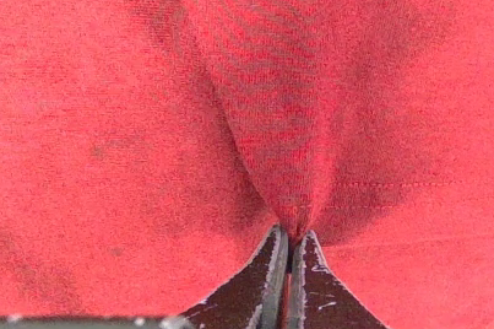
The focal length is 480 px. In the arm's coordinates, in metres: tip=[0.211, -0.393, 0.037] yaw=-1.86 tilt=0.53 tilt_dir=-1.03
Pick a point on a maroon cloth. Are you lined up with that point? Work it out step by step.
Maroon cloth: at (448, 79)
Spot straight below the gripper: (284, 220)
Error right in the picture ≈ 0.056 m
Error up in the picture ≈ 0.042 m
Picture right, in the arm's axes = (cos(yaw), sin(yaw)) = (cos(-1.86), sin(-1.86)) = (-0.285, -0.958)
Picture up, in the arm's axes = (-sin(yaw), cos(yaw)) = (0.958, -0.285)
Move = error right × picture right + error up × picture up = 0.056 × (-0.285, -0.958) + 0.042 × (0.958, -0.285) = (0.024, -0.066) m
Goal = tip + move = (0.211, -0.393) + (0.024, -0.066) = (0.235, -0.459) m
Distance to move = √(0.024² + (-0.066)²) = 0.070 m
Lined up (within 0.02 m)? 0.070 ≥ 0.02, so no
